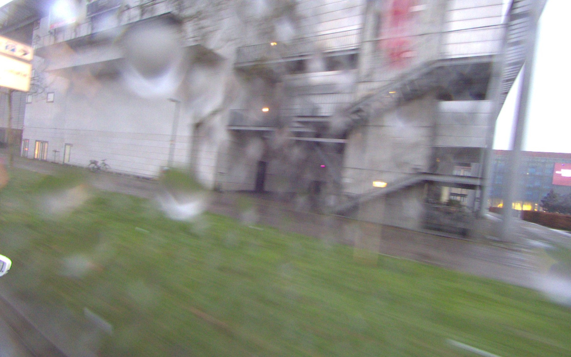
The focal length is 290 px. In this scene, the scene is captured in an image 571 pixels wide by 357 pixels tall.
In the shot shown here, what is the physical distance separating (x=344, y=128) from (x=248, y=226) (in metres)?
8.78

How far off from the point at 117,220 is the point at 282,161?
20409 millimetres

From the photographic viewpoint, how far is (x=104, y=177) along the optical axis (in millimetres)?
20847

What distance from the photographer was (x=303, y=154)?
96.2 feet

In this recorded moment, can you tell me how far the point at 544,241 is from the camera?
44.0 feet

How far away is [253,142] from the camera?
22.4 metres

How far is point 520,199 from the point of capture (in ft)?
37.0

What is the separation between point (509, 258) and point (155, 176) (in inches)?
820

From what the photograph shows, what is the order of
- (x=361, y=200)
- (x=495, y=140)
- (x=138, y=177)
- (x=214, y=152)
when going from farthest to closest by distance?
(x=495, y=140), (x=138, y=177), (x=214, y=152), (x=361, y=200)

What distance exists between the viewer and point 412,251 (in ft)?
25.1

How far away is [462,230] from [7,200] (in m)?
16.9

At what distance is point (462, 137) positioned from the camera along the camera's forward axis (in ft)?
51.4

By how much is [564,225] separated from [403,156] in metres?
19.8

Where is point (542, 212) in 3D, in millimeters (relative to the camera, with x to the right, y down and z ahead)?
(27254, 2670, 31295)

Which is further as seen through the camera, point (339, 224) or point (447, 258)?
point (339, 224)

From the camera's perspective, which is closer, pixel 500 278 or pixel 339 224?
pixel 500 278

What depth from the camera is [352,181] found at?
569 inches

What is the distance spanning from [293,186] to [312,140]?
8956 mm

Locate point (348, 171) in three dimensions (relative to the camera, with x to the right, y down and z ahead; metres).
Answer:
(3.08, -0.71, 14.68)

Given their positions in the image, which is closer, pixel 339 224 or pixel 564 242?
pixel 339 224

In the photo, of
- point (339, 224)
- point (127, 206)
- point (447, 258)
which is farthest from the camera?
point (339, 224)

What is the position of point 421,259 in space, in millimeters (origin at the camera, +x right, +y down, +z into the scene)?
(3138, 1630, 6834)

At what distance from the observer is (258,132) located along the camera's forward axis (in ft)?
66.4
